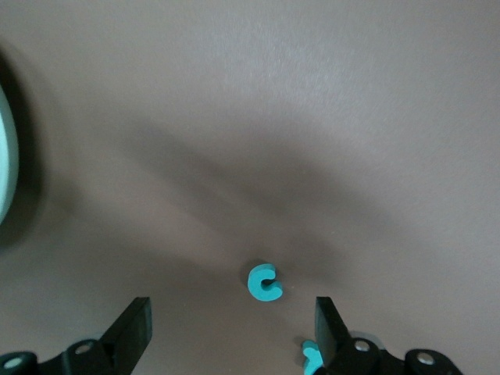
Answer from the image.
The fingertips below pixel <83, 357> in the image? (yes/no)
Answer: no
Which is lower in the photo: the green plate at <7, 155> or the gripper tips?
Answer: the gripper tips
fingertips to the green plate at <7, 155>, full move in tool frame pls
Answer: left: 5.3 inches, then up: 3.2 inches, then forward: 0.8 inches
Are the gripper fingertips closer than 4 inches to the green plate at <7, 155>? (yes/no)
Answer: no
